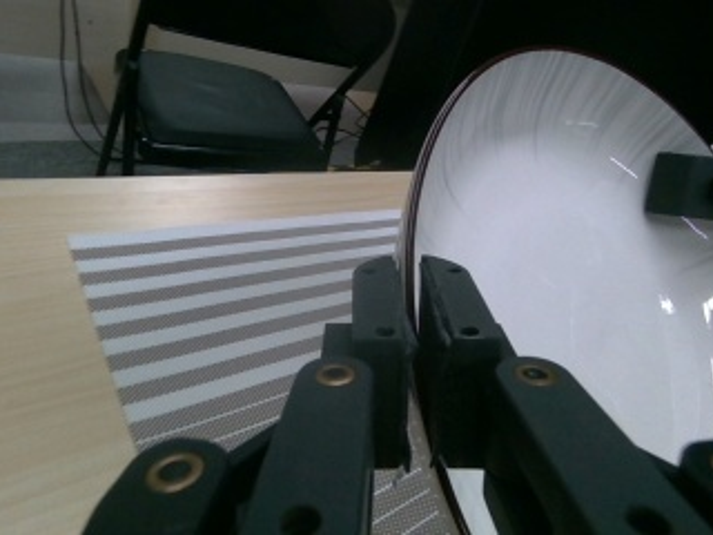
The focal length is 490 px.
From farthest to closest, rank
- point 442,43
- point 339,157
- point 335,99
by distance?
point 339,157, point 442,43, point 335,99

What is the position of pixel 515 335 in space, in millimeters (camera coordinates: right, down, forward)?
(53, 23, 161)

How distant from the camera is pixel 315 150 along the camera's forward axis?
1.057 metres

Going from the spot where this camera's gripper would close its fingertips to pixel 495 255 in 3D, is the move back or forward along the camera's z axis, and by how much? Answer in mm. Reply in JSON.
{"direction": "forward", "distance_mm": 51}

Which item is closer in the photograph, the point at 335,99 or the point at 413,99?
the point at 335,99

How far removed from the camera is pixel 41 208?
0.338 metres

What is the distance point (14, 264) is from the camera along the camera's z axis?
29.8 centimetres

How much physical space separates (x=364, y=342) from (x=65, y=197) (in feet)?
1.165

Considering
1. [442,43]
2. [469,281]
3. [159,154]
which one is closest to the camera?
[469,281]

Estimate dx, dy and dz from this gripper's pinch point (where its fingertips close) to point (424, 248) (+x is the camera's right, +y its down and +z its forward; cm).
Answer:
(0.9, -1.3, 2.5)

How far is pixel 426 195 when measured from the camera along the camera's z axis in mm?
141

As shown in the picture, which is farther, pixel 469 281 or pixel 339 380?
pixel 469 281

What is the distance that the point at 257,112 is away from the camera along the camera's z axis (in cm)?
105.6

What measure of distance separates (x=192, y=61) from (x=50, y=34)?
432 mm

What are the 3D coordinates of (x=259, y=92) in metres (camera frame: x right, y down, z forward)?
(-0.227, -0.411, 1.134)

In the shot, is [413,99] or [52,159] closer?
[52,159]

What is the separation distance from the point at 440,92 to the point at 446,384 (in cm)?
158.3

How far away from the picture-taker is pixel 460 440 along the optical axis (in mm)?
80

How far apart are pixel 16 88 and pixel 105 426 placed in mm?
1686

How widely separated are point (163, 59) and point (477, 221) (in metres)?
1.115

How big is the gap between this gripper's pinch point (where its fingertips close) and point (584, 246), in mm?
104

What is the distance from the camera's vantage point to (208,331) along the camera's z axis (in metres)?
0.315

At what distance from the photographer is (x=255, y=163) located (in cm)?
100.2

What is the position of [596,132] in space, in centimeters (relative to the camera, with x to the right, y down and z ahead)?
(9.2, -5.2, 18.3)

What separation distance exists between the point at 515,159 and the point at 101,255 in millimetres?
278

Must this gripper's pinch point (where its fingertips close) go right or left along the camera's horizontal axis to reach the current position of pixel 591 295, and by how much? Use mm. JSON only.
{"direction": "right", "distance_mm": 78}

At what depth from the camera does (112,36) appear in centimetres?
129.9
